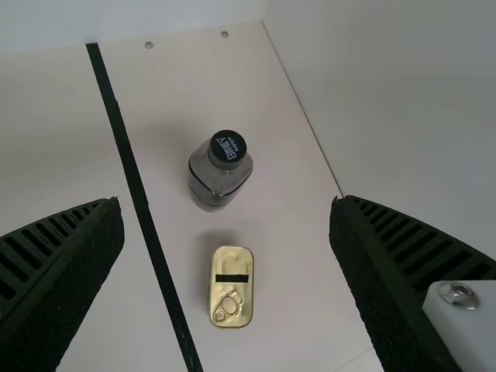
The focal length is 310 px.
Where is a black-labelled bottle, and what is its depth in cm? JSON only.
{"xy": [221, 164], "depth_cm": 31.3}
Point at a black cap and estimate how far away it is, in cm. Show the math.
Location: (228, 145)
Endpoints: (218, 166), (235, 132)
Size in pixels = sqrt((235 - 218)^2 + (166 - 132)^2) = 38 px
True size ≈ 4.1 cm
Distance from the camera = focal length * true size / size in pixels = 310 * 4.1 / 38 = 33.4 cm
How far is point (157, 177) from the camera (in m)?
0.455
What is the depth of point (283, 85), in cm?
56.2
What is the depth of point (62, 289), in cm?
7.5
